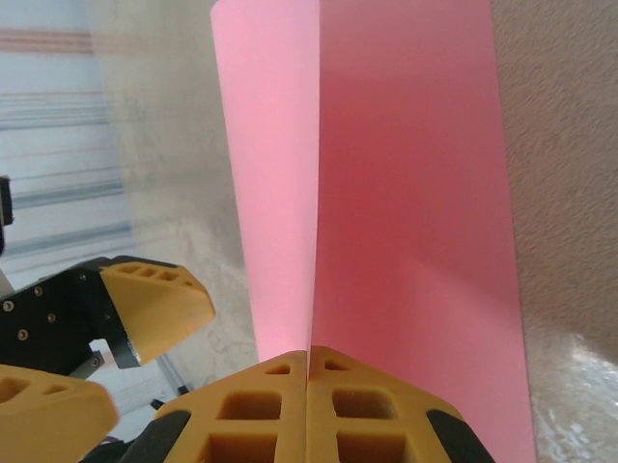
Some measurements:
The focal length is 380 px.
How far away from the viewer does the point at column 154, row 272 sit? Measure in centimetres. Answer: The range from the camera to the point at column 154, row 272 is 20.9 cm.
Could you tell me how far apart the point at column 508, row 59 and the point at column 70, row 15 really are? Measure in centimetres. Answer: distance from the point at column 508, row 59 to the point at column 70, row 15 is roughly 64.5 cm
From the camera's point of view, which is nearer: the point at column 288, row 43 or the point at column 38, row 292? Answer: In the depth comparison of the point at column 288, row 43 and the point at column 38, row 292, the closer one is the point at column 288, row 43.
Which is at a greater distance from the camera, the point at column 508, row 59 or the point at column 37, row 55? Answer: Of the pair the point at column 508, row 59 and the point at column 37, row 55, the one farther out is the point at column 37, row 55.
